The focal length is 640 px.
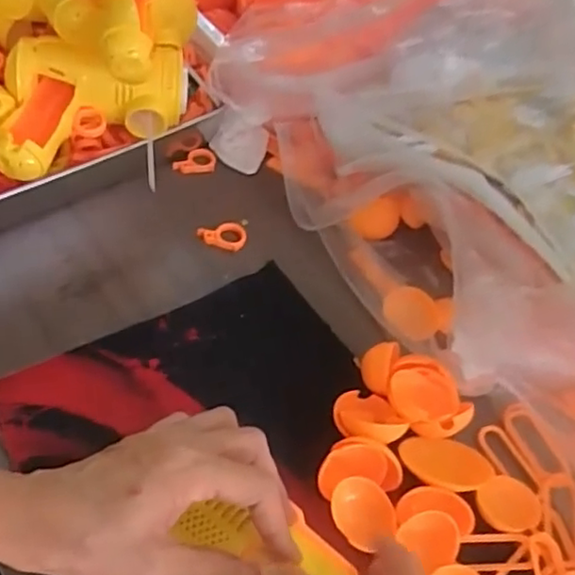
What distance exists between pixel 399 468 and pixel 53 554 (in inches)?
8.33

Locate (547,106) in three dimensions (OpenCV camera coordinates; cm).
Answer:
(19.6, -13.9, 51.9)

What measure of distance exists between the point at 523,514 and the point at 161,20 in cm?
42.2

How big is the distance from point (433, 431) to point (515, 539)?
7.5 centimetres

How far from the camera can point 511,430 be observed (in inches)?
17.89

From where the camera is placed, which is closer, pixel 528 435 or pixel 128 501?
pixel 128 501

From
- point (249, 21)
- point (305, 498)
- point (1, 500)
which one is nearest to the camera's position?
point (1, 500)

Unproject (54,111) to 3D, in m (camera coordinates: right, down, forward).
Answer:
(-0.179, -0.134, 0.468)

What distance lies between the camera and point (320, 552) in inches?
12.92

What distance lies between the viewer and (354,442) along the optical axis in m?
0.390

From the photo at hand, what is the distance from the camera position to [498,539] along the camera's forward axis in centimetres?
39.7

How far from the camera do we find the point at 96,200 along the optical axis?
0.507m

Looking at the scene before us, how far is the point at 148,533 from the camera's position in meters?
0.270

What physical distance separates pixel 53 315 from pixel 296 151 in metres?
0.263

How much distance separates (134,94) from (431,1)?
238mm

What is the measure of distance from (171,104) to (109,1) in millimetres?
83

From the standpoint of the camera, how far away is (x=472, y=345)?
0.390m

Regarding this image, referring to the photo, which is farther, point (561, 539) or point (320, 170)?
point (320, 170)

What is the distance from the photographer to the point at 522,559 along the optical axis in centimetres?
39.2

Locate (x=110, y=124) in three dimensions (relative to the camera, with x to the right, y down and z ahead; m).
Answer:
(-0.143, -0.131, 0.500)

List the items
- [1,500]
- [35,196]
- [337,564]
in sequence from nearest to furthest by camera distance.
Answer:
[1,500] → [337,564] → [35,196]

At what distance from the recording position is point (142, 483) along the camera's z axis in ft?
0.883

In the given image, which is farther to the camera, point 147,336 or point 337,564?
point 147,336
